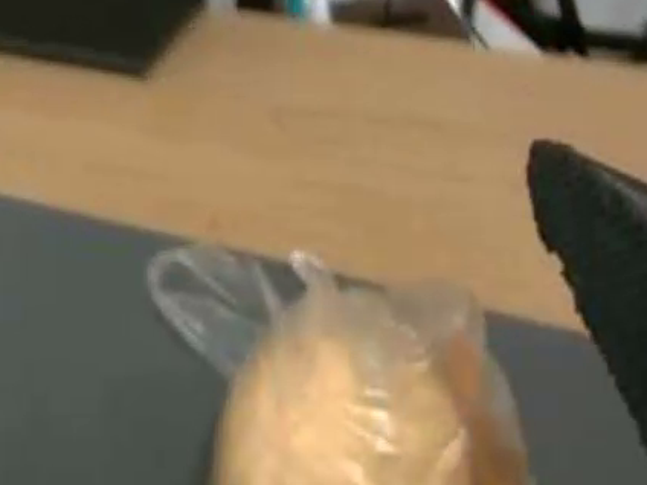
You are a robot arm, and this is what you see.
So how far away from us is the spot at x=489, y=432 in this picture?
0.215 m.
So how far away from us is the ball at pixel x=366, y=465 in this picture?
0.197 m.
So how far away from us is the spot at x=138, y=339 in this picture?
0.301 m.
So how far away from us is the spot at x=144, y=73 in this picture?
0.477 m.
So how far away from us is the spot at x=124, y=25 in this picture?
0.474 m.
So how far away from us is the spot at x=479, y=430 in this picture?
0.213 m.
